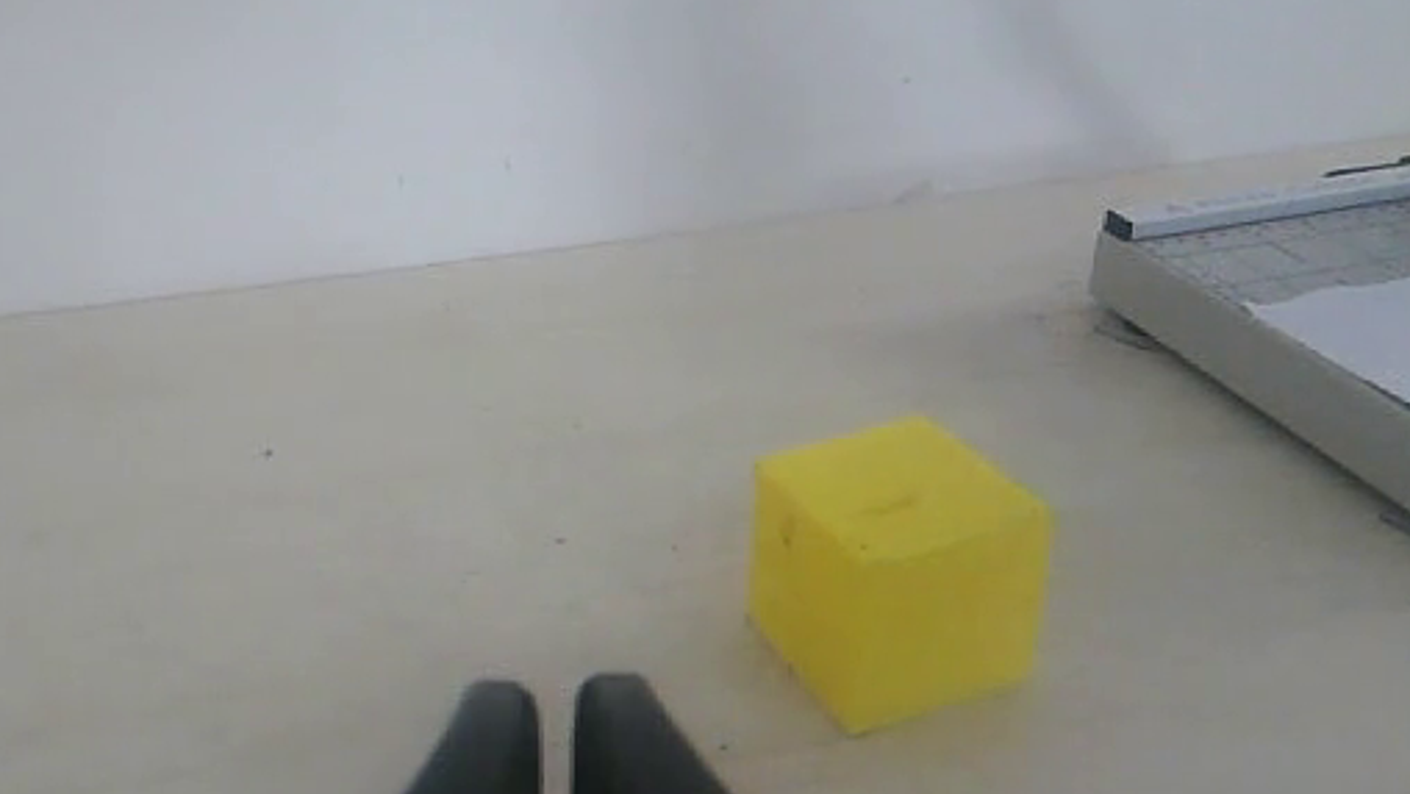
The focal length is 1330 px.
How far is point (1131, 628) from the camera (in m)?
0.420
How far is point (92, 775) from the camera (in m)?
0.378
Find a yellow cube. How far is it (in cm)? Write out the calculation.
Location: (897, 548)
Opposite edges: (750, 610), (1051, 531)
Apparent size = sqrt((1051 - 750)^2 + (610 - 531)^2) = 311 px
Physical size ≈ 9.2 cm
Depth = focal length * physical size / apparent size = 1330 * 9.2 / 311 = 39.3 cm
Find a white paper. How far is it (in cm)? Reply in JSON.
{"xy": [1383, 331], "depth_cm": 50.2}
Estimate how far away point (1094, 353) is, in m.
0.569
